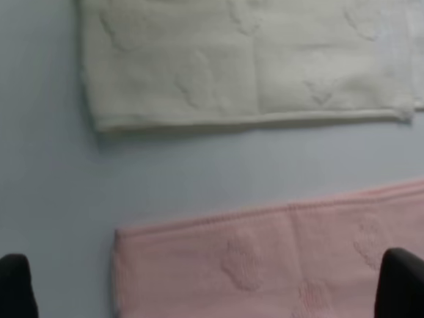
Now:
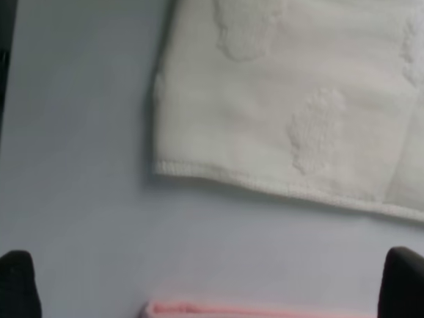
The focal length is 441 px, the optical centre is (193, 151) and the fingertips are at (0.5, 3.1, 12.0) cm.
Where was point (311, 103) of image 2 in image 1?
[186, 64]
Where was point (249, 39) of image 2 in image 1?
[132, 36]
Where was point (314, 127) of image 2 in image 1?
[193, 77]
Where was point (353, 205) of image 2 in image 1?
[240, 120]
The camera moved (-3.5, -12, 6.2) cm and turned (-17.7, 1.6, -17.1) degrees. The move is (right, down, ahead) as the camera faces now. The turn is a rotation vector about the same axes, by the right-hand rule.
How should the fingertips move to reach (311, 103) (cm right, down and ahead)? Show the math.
In image 1: (186, 64)
Lens distortion: small
Corrected for the turn = (186, 64) rotated by (17.7, -1.6, 17.1) degrees = (223, -90)
Shift in y = -90 - 103 = -193 px
Pixels from centre = -90 - 151 = -241 px
Depth = (focal length × move down - pixels from centre × move ahead) / shift = (441 × (-12) - (-241) × 6.2) / (-193) = (-5292 - (-1494.2)) / (-193) = -3797.8 / (-193) = 19.7 cm
Right of the camera = (x - centre x) × depth / focal length = (311 - 193) × 19.7 / 441 = 5.3 cm
Down from the camera = (y - centre y) × depth / focal length = (103 - 151) × 19.7 / 441 = -2.1 cm
From the fingertips = (right, down, depth) - fingertips = (5.3, -2.1, 19.7) - (0.5, 3.1, 12.0) = (4.8, -5.2, 7.7) cm
Between the fingers? no
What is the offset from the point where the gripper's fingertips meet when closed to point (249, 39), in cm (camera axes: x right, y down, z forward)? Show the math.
In image 1: (132, 36)
Lens distortion: small
Corrected for the turn = (132, 36) rotated by (17.7, -1.6, 17.1) degrees = (174, -145)
Shift in y = -145 - 39 = -184 px
Pixels from centre = -145 - 151 = -296 px
Depth = (focal length × move down - pixels from centre × move ahead) / shift = (441 × (-12) - (-296) × 6.2) / (-184) = (-5292 - (-1835.2)) / (-184) = -3456.8 / (-184) = 18.8 cm
Right of the camera = (x - centre x) × depth / focal length = (249 - 193) × 18.8 / 441 = 2.4 cm
Down from the camera = (y - centre y) × depth / focal length = (39 - 151) × 18.8 / 441 = -4.8 cm
From the fingertips = (right, down, depth) - fingertips = (2.4, -4.8, 18.8) - (0.5, 3.1, 12.0) = (1.9, -7.9, 6.8) cm
Between the fingers? no
